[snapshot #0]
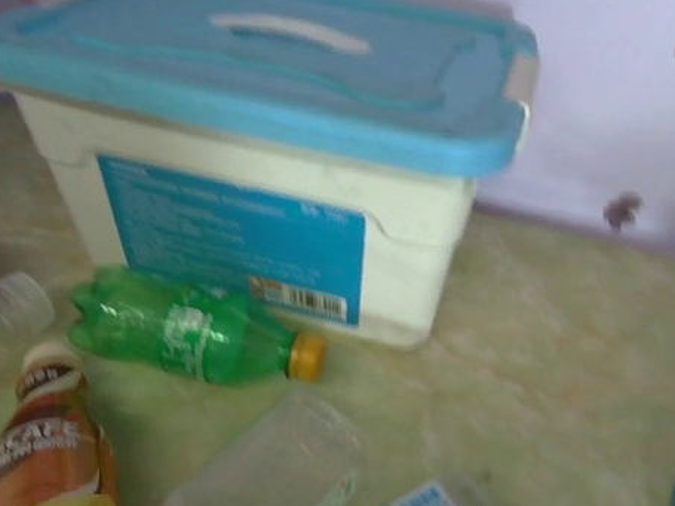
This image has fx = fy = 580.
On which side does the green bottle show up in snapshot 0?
Left.
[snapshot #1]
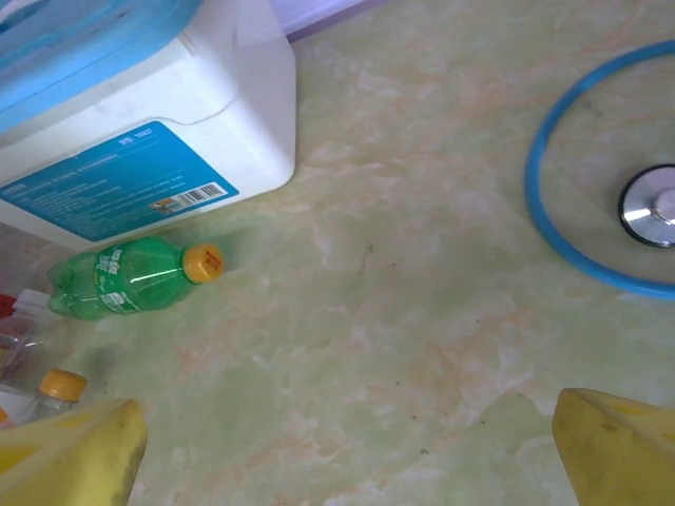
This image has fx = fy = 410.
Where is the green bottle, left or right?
Left.
